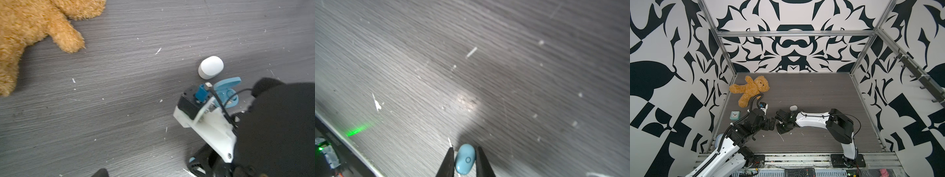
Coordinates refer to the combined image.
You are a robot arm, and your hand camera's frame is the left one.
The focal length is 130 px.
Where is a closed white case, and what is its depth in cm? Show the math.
Pixel: (210, 67)
Opposite edges: (198, 74), (221, 60)
Span in the image = sqrt((221 - 198)^2 + (74 - 60)^2) = 27 px
True span: about 6.2 cm
Distance from the camera = focal length * true span / span in the image = 130 * 6.2 / 27 = 29.9 cm
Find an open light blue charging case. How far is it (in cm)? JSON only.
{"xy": [228, 92], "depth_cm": 29.0}
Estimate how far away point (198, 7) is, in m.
0.38
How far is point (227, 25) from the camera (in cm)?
37.7
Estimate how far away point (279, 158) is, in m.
0.07
